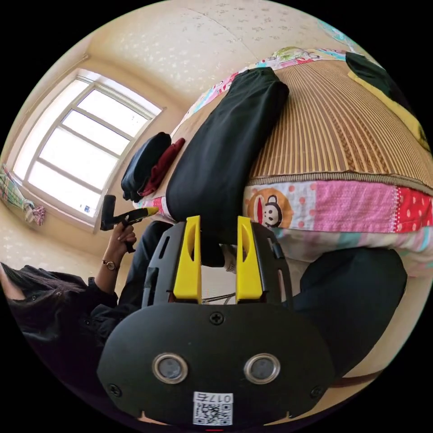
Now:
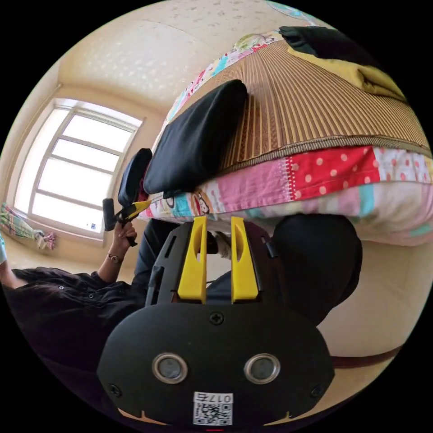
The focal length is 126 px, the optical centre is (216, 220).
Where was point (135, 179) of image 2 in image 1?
[146, 164]
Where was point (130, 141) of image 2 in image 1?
[144, 128]
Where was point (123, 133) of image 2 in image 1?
[139, 119]
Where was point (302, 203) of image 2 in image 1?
[399, 237]
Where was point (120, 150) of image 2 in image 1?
[132, 135]
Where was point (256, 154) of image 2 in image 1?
[371, 170]
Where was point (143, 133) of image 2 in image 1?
[159, 122]
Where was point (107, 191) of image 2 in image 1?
[109, 174]
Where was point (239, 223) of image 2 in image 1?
moved
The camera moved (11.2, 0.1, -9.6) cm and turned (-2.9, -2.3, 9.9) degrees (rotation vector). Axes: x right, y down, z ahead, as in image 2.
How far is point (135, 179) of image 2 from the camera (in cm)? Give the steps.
Same point in image 1: (146, 164)
Lens distortion: too large to triangulate
Estimated depth ≈ 61.2 cm
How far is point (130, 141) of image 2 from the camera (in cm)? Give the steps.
Same point in image 1: (144, 128)
Lens distortion: too large to triangulate
Estimated depth ≈ 137.7 cm
